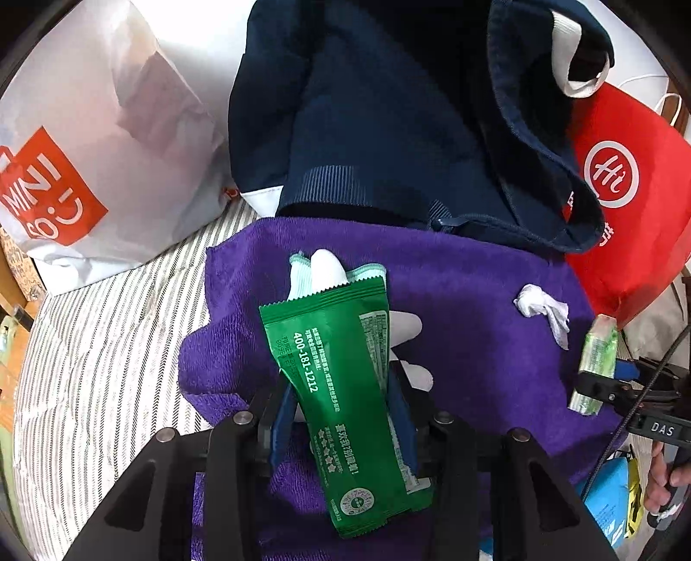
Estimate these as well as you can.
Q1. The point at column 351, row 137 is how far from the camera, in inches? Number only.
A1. 7.7

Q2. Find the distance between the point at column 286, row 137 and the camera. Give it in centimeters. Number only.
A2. 19.0

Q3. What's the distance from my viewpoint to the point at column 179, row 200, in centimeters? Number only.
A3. 17.5

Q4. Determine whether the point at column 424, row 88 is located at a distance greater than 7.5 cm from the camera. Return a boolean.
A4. true

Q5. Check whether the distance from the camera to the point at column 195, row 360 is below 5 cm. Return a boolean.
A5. false

